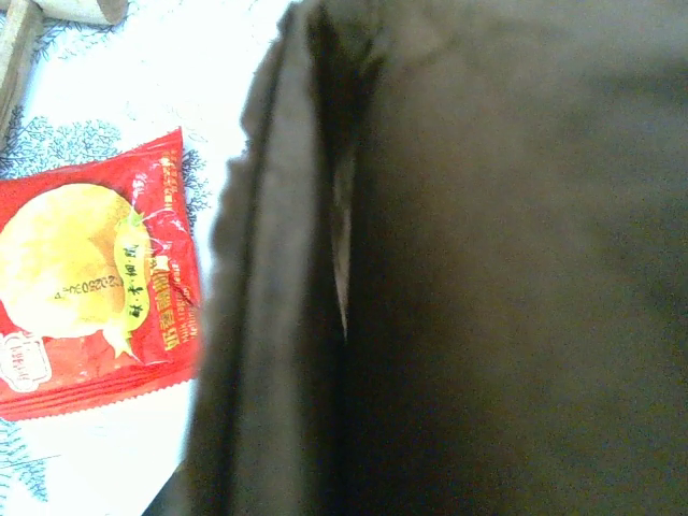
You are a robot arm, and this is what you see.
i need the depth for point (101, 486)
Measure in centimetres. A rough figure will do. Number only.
16

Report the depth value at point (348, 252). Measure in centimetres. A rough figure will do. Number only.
18

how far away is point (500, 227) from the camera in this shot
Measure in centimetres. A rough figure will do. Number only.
17

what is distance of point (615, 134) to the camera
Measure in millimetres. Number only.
168

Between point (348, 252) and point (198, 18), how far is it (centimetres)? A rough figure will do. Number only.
14

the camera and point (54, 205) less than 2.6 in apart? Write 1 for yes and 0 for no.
0

